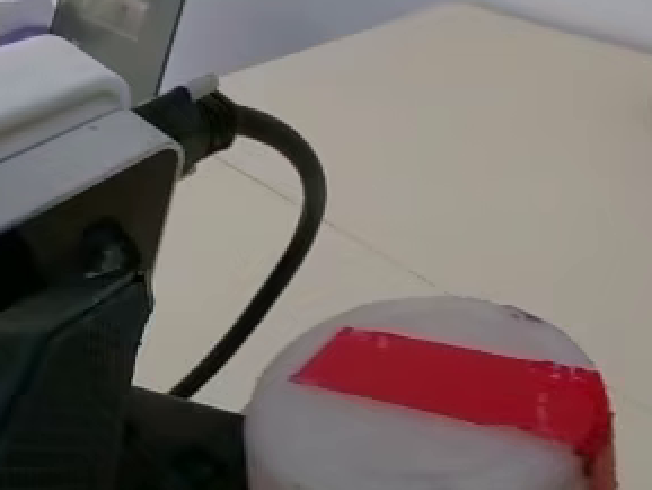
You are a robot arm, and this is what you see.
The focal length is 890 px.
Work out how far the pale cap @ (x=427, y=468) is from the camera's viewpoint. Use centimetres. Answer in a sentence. The pale cap @ (x=427, y=468) lies at roughly 7.7 centimetres from the camera.
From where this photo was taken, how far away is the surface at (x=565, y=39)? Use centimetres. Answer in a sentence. The surface at (x=565, y=39) appears at a camera distance of 72.6 centimetres.
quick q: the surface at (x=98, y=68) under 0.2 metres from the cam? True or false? true
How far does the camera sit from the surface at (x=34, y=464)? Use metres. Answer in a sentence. In camera coordinates, the surface at (x=34, y=464) has a depth of 0.072 metres.
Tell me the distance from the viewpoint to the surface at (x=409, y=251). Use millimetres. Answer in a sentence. The camera sees the surface at (x=409, y=251) at a depth of 482 millimetres.
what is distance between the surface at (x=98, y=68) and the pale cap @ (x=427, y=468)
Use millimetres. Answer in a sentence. The surface at (x=98, y=68) and the pale cap @ (x=427, y=468) sit about 74 millimetres from each other.
